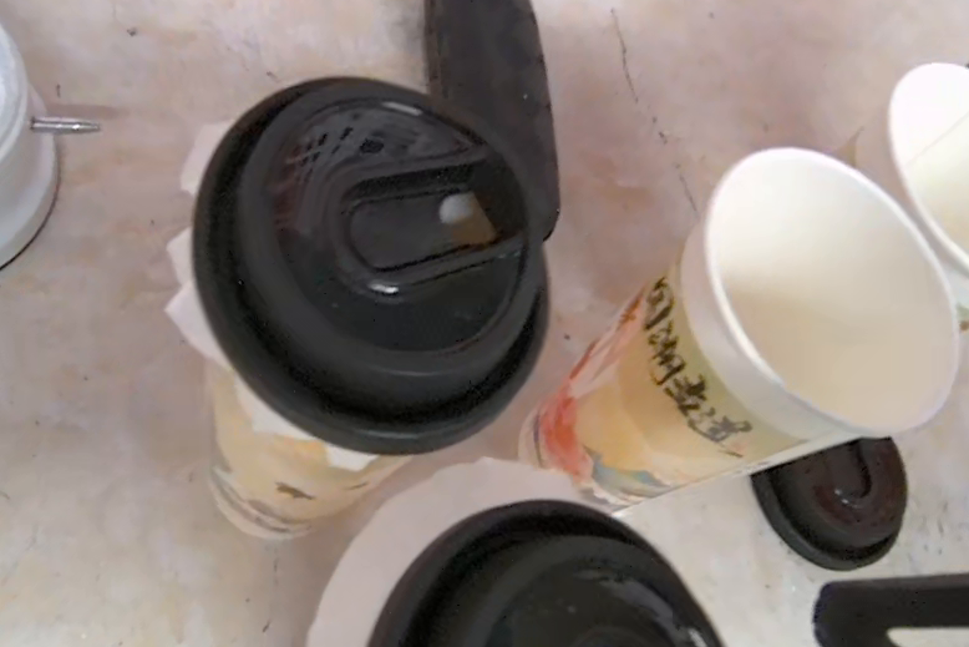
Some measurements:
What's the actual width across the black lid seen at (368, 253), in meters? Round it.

Approx. 0.08 m

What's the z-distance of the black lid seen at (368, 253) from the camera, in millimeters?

Approx. 188 mm

